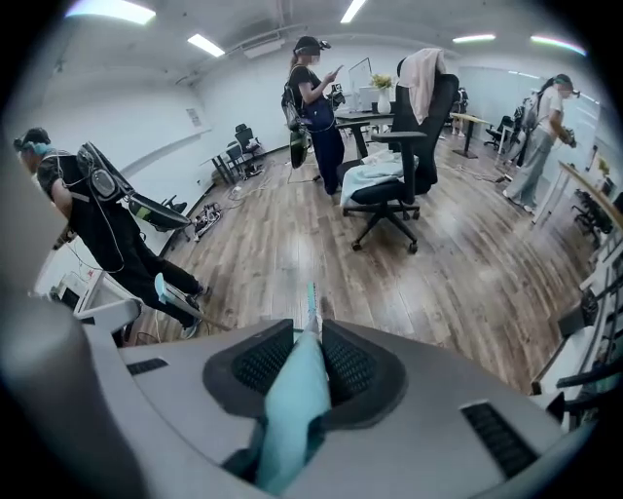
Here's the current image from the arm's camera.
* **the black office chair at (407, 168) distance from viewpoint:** 0.540 meters.
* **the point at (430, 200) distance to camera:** 1.178 meters.
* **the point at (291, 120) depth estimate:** 1.106 meters.
